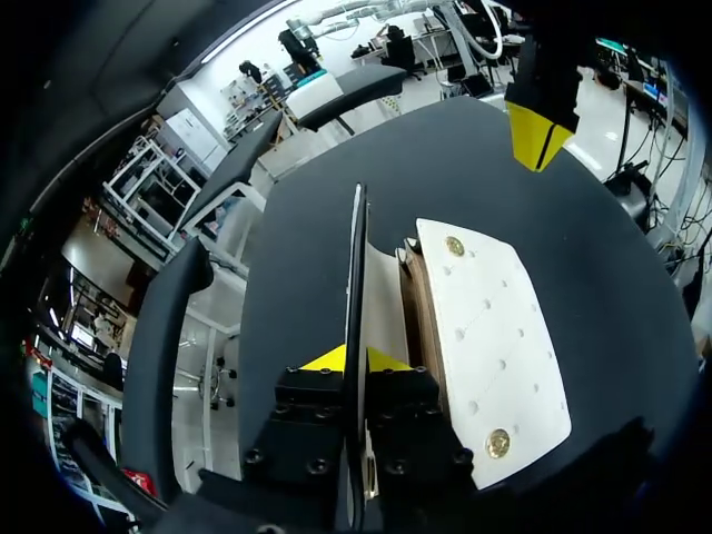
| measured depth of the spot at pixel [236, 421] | 113cm |
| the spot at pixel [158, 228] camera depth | 214cm |
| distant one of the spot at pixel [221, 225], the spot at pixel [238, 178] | the spot at pixel [221, 225] |
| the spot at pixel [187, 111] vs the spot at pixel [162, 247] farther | the spot at pixel [187, 111] |
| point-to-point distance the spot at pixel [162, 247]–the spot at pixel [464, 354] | 299cm |
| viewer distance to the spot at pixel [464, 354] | 12cm |
